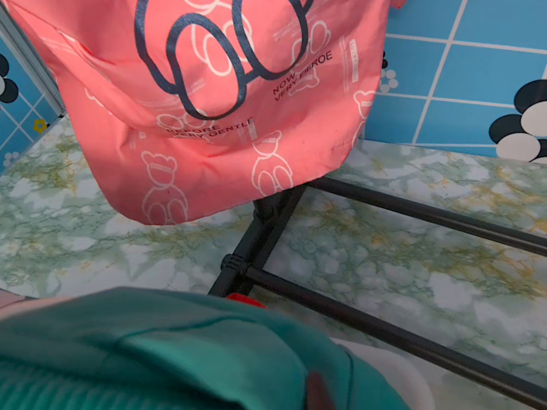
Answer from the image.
What's the z-distance of the point at (326, 110) from the camera (meters)? Roughly is fine. Answer in JSON.
Answer: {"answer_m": 0.33}
Check the photo: how much farther is the point at (378, 222) than the point at (190, 98) (meters)? Roughly is fine. Answer in JSON.
Answer: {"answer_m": 0.26}
The point at (492, 374) is how far from the camera (meters)? Roughly is fine. Answer in JSON.
Answer: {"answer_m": 0.36}
Camera distance of the point at (83, 10) (meters)? Roughly is fine. Answer in JSON.
Answer: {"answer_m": 0.20}
Tell me how far into the scene the point at (193, 158) sits, measured from the camera. Give it in meters. Roughly is fine. Answer in JSON.
Answer: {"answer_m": 0.32}
What is the distance between the camera and the point at (299, 397) (meters)? Roughly is fine. Answer in JSON.
Answer: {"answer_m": 0.08}
what is distance between the point at (299, 397) and the point at (326, 110)
Give it in meters. Roughly is fine. Answer in JSON.
Answer: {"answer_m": 0.28}
